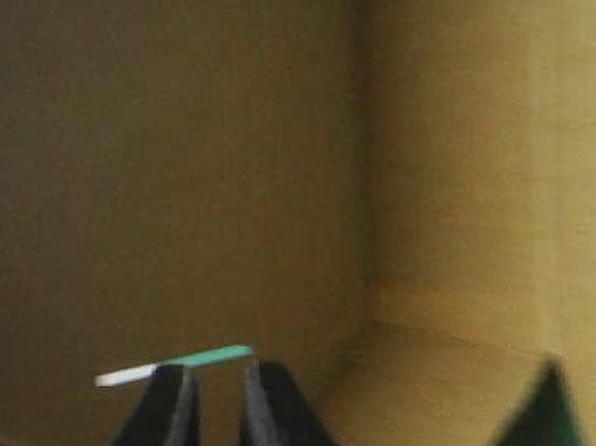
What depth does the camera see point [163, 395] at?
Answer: about 10cm
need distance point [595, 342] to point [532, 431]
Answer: about 4cm
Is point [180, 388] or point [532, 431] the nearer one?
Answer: point [180, 388]
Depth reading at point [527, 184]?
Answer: about 27cm
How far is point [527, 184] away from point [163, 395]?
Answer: about 19cm
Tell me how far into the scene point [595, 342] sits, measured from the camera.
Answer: about 26cm
